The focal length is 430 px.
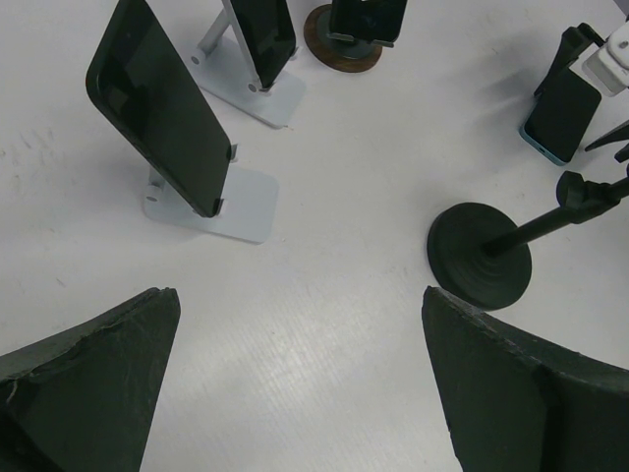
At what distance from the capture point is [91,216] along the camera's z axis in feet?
1.12

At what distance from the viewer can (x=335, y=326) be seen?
366mm

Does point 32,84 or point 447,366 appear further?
point 32,84

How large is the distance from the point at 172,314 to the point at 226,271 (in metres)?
0.21

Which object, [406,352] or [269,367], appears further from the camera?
[406,352]

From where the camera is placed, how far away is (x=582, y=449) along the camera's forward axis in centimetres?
6.4

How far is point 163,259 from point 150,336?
0.770 feet

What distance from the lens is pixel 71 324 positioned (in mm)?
311

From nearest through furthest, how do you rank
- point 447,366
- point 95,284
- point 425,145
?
point 447,366 → point 95,284 → point 425,145

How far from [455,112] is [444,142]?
1.83 inches

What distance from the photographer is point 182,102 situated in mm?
258

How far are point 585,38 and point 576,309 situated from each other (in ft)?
0.90

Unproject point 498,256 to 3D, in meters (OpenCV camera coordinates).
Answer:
(0.175, 0.019, 0.411)

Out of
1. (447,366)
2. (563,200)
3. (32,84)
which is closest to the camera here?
(447,366)

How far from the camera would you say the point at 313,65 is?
456mm

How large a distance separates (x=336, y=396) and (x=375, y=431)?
4.2 cm

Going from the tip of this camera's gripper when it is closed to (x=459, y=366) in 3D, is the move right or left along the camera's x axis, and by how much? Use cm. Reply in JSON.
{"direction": "right", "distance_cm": 4.5}

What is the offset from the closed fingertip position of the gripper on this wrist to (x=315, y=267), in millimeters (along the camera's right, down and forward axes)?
(7, 9, 229)

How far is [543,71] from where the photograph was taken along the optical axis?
0.56m

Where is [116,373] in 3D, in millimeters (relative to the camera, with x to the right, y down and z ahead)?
(-48, 33, 100)

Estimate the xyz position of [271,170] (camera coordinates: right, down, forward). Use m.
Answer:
(-0.040, -0.061, 0.399)

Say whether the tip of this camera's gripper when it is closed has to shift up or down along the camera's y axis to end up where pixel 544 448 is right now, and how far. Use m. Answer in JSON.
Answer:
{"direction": "down", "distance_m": 0.017}

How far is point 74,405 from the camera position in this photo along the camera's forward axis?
82 mm

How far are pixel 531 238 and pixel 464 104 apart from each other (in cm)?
20.1

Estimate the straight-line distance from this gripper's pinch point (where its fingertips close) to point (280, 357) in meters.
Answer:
0.21

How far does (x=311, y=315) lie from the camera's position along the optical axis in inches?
14.29

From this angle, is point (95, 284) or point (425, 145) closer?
point (95, 284)
